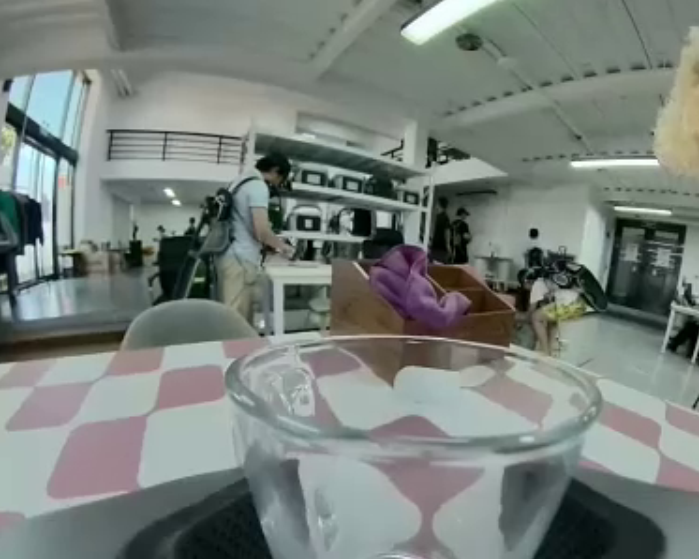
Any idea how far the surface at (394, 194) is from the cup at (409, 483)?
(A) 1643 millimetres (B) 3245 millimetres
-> B
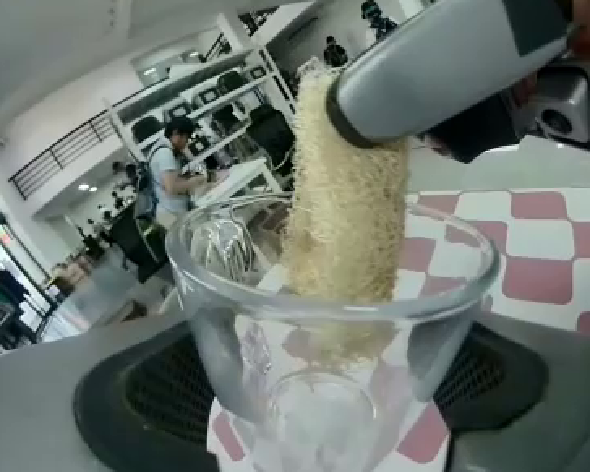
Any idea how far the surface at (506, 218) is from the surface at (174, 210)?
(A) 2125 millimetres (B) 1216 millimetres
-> A
